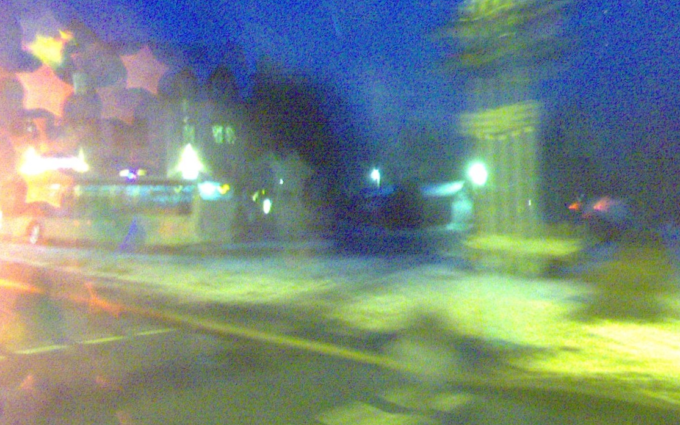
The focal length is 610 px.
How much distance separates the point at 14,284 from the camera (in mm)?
12083

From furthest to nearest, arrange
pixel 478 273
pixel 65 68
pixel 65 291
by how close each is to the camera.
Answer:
pixel 65 68 > pixel 478 273 > pixel 65 291

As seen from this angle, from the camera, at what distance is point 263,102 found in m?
29.5

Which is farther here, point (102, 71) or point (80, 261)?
point (102, 71)

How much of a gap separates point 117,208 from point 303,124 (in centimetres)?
973

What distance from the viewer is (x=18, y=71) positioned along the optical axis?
143 feet

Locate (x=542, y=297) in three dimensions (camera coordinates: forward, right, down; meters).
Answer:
(10.60, 3.49, 1.41)

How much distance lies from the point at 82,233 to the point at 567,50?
964 inches

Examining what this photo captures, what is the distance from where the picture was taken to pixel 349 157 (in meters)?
61.7

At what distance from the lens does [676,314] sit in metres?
7.04

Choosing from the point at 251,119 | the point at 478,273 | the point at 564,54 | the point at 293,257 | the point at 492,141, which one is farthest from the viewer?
the point at 251,119

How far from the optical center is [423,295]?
1029 cm

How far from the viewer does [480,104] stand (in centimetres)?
608

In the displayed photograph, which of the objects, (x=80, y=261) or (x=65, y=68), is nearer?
(x=80, y=261)

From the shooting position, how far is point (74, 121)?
148 ft

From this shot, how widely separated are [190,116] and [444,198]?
22.6m

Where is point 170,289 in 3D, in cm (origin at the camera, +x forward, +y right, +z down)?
(1071, -300, 133)

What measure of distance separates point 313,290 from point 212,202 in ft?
45.4

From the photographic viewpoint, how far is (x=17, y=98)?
43.9 metres

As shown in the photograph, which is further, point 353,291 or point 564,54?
point 353,291

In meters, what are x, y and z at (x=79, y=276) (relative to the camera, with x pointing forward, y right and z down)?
(12.84, -5.54, 1.31)

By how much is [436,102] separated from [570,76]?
4.36 ft

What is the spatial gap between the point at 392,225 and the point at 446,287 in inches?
1397
